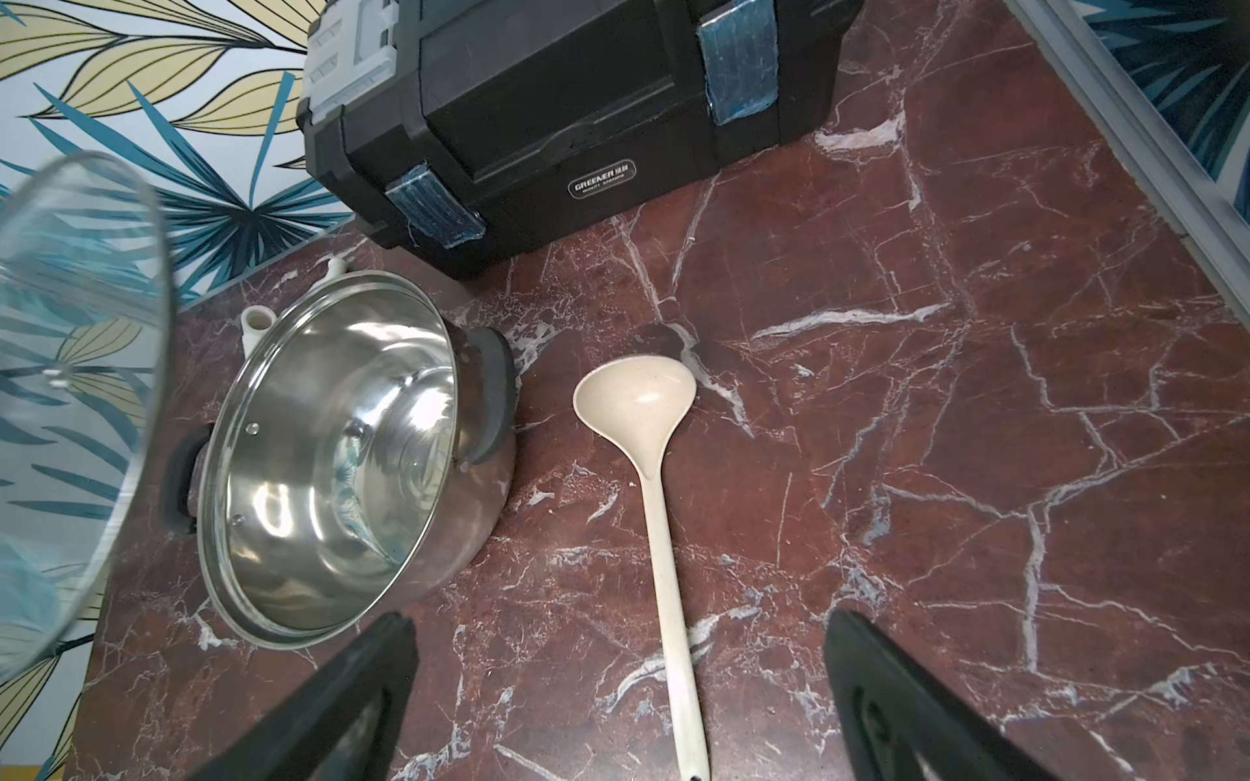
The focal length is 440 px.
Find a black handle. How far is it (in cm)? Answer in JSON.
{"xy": [176, 486], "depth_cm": 36.6}
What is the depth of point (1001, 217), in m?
0.307
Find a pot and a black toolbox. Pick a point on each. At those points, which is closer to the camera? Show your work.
Pot: pixel (362, 440), depth ≈ 45.3 cm
Black toolbox: pixel (492, 120), depth ≈ 31.2 cm
Comparison: 31.2 < 45.3
Closer to the camera: black toolbox
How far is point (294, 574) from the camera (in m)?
0.361
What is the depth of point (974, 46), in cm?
34.6
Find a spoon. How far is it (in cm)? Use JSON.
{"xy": [631, 399], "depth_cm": 33.4}
